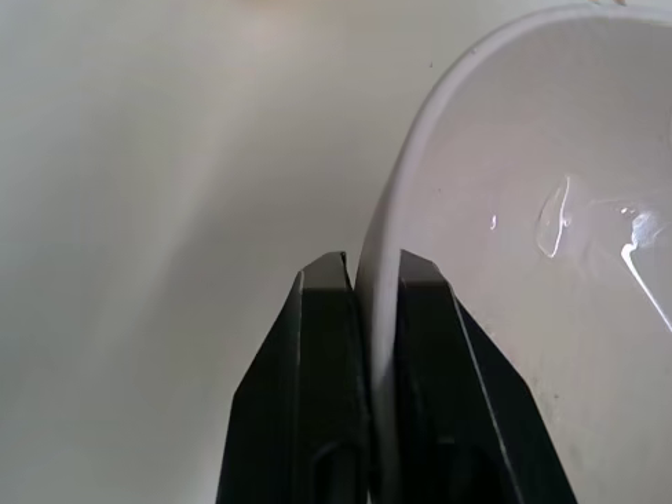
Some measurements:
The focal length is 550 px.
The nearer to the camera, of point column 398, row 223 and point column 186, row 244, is point column 398, row 223.
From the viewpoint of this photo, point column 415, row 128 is 7.8cm away.
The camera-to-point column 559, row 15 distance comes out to 9.7cm.
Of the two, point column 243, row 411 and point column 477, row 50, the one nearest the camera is point column 243, row 411.
